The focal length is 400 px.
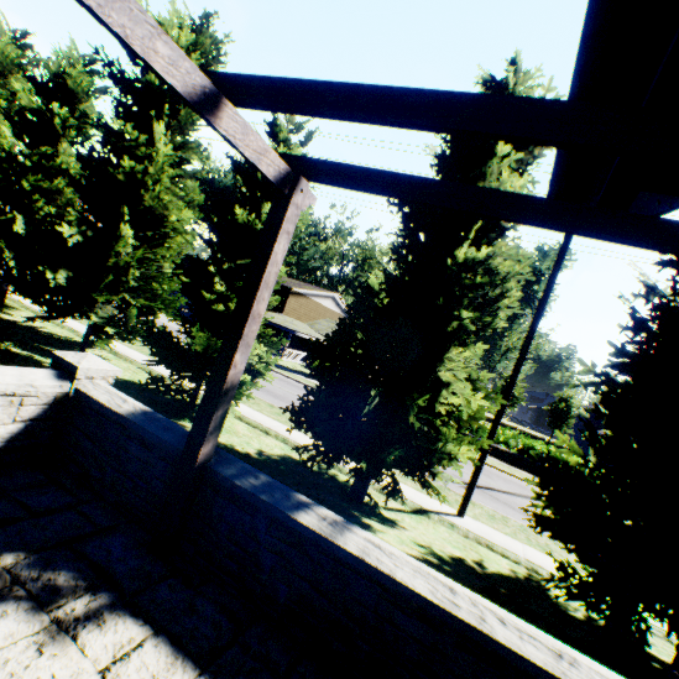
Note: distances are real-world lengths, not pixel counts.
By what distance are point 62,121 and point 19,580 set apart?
1839cm

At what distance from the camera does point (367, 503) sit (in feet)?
31.1

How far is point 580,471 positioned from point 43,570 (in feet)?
31.9

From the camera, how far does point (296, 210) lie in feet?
9.84

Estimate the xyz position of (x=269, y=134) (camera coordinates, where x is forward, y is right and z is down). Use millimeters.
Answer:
(11652, -1997, -5827)

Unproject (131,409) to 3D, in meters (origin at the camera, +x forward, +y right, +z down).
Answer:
(3.48, -1.82, 0.63)

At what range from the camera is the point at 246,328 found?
2.92 metres

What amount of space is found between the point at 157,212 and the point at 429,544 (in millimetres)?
12877

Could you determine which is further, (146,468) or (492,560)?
(492,560)

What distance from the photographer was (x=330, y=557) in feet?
8.39

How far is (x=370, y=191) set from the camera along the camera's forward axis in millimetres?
2740

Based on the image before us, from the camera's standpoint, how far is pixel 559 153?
201cm

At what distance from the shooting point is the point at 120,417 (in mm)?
3413

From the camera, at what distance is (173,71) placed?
193cm

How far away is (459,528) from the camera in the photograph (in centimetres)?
981

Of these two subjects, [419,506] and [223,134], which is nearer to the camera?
[223,134]

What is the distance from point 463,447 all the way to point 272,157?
6.87 m

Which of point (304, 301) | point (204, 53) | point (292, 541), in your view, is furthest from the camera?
point (304, 301)

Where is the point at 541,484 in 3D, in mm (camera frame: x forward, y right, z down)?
(7741, 4049, 2917)

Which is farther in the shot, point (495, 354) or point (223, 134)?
point (495, 354)

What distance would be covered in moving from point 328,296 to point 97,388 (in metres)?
47.4

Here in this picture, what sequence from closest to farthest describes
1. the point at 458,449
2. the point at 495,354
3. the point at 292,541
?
1. the point at 292,541
2. the point at 458,449
3. the point at 495,354

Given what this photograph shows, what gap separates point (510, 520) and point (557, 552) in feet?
5.26
